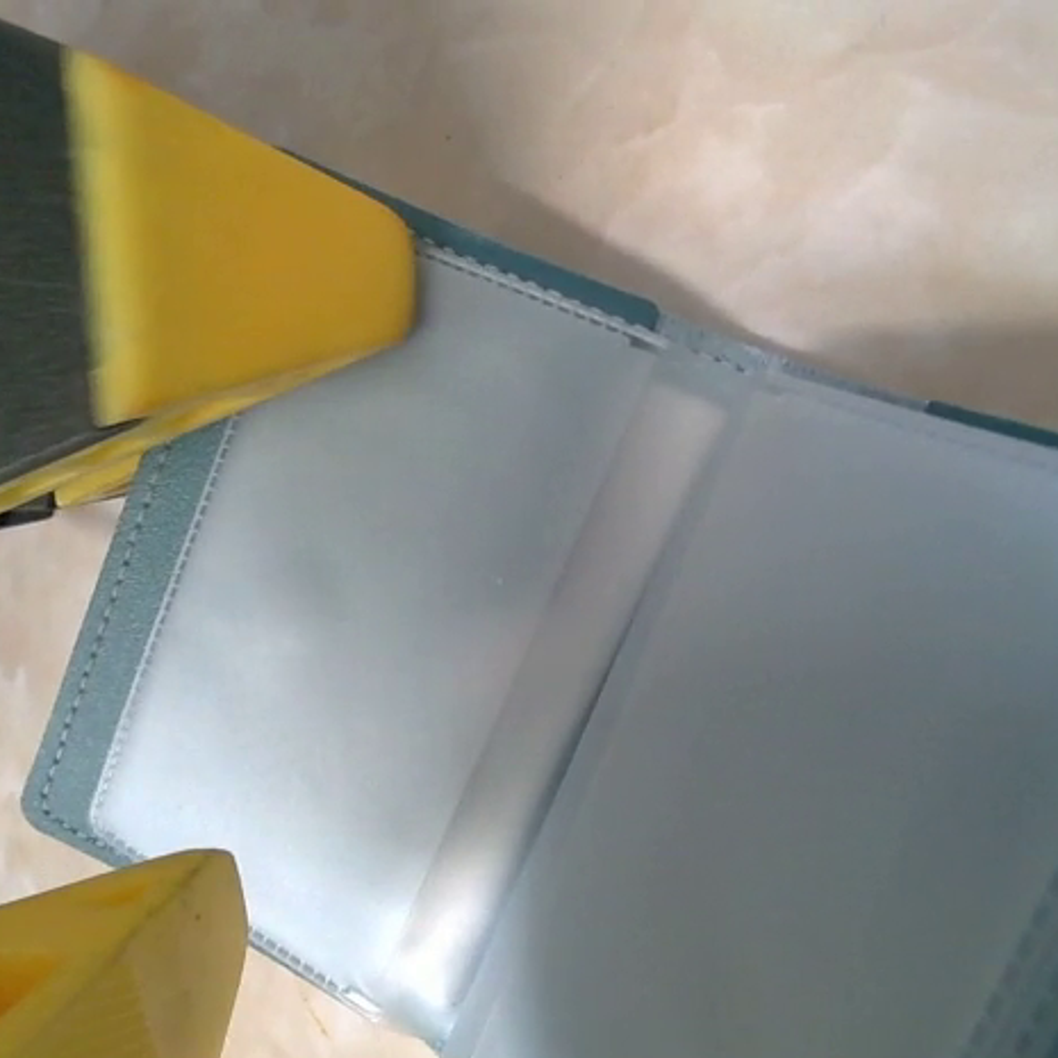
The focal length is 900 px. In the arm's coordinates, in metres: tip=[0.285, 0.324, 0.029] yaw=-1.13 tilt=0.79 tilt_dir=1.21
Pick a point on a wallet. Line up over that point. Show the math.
Wallet: at (663, 706)
Where the gripper would land: (589, 877)
Gap right in the image ≈ 0.009 m
Gap up in the image ≈ 0.020 m
Image right, in the arm's axes = (cos(yaw), sin(yaw)) = (cos(-1.13), sin(-1.13)) = (0.427, -0.904)
Image up, in the arm's axes = (-sin(yaw), cos(yaw)) = (0.904, 0.427)
Move = gap right * image right + gap up * image up = 0.009 * (0.427, -0.904) + 0.020 * (0.904, 0.427) = (0.022, 0.000) m
Goal = tip + move = (0.285, 0.324) + (0.022, 0.000) = (0.307, 0.324) m
Distance to move = sqrt(0.022^2 + 0.000^2) = 0.022 m
Lined up already (within 0.02 m)? 0.022 >= 0.02, so no
